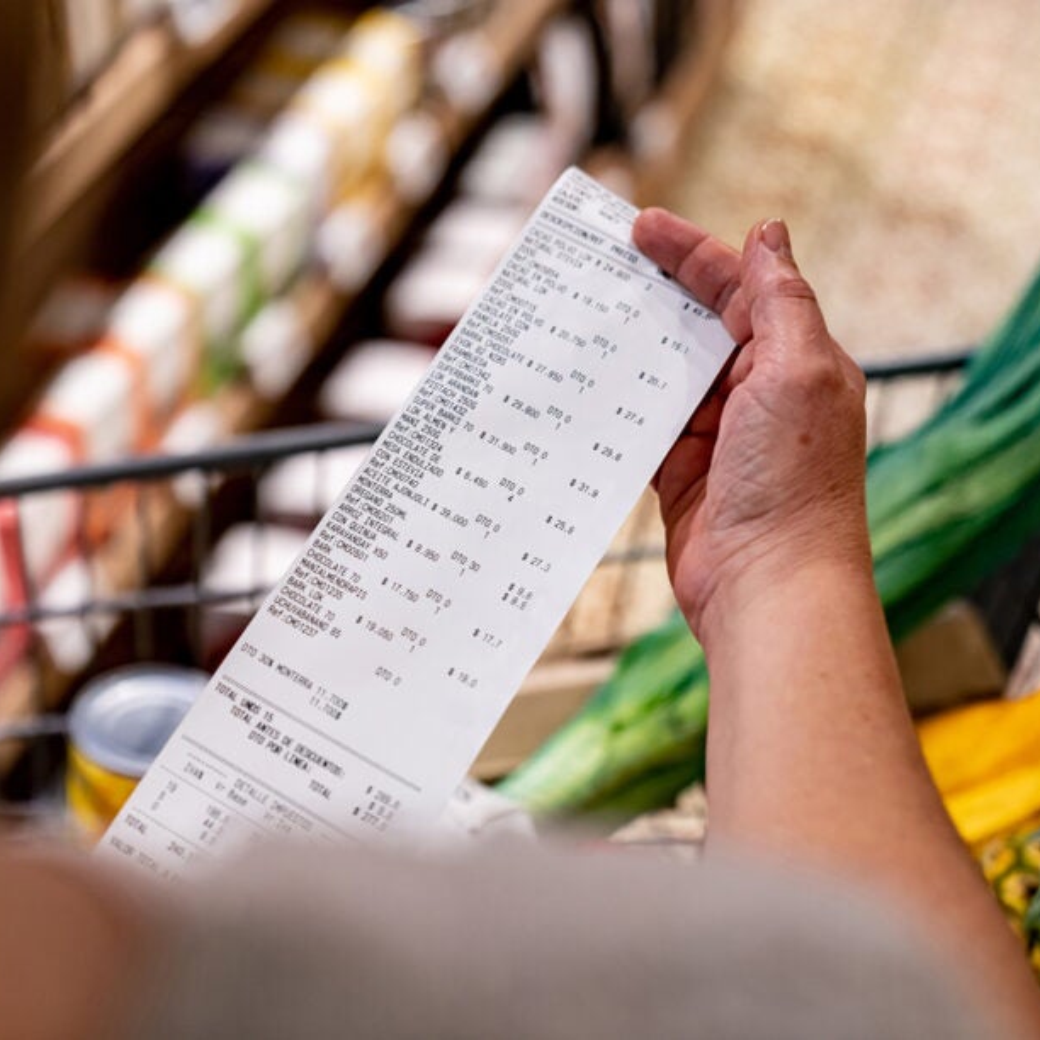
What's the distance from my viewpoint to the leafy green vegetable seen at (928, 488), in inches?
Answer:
35.7 inches
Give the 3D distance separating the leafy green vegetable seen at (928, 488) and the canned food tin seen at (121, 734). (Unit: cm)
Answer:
33.8 centimeters
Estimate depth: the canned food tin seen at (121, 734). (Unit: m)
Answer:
0.866 meters
